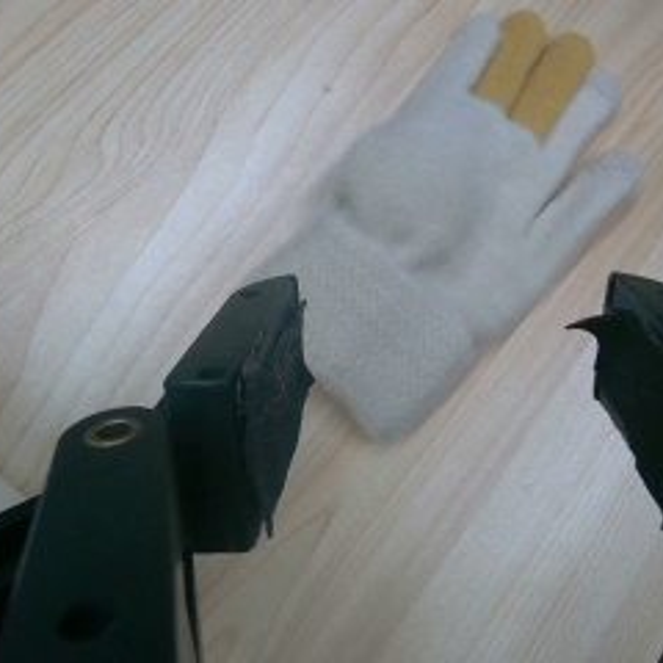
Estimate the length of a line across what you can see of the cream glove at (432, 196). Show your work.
Real size ≈ 9.0 cm
Edge pixels: (367, 135), (536, 293)
Size in pixels = √((536 − 367)² + (293 − 135)²) = 231 px
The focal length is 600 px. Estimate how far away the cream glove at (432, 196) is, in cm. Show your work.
Distance from the camera = focal length × real size ÷ size in pixels = 600 × 9.0 ÷ 231 = 23.4 cm
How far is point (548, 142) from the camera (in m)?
0.25
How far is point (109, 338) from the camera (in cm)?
21.3
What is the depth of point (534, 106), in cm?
25.3
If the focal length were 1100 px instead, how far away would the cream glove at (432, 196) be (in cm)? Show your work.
Distance from the camera = focal length × real size ÷ size in pixels = 1100 × 9.0 ÷ 231 = 42.9 cm
